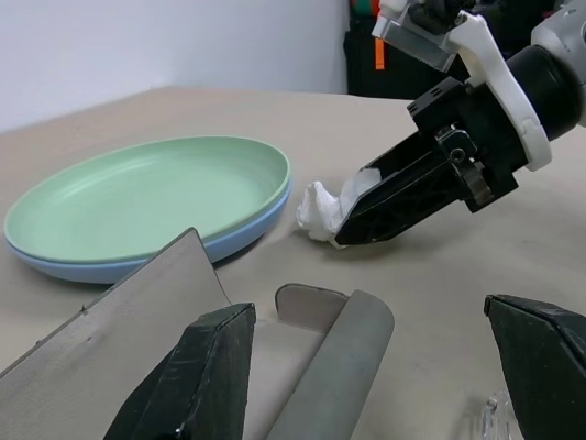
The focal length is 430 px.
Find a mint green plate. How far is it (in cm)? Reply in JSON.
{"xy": [113, 208], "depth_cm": 32.8}
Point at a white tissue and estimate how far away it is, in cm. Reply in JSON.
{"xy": [321, 213], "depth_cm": 25.6}
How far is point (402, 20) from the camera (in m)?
0.18
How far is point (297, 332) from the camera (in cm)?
20.9
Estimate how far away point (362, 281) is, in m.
0.24
